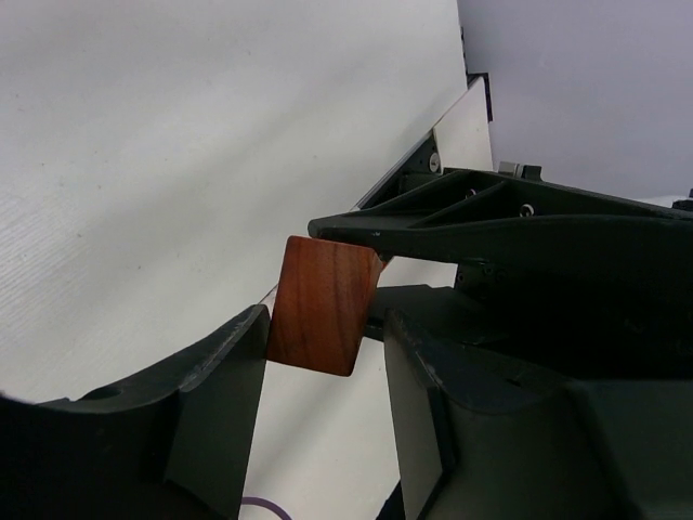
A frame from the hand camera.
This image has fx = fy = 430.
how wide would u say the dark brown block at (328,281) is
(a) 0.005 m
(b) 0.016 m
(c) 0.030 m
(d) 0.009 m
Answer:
(c)
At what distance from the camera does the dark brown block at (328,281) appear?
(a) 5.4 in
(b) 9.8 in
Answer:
(a)
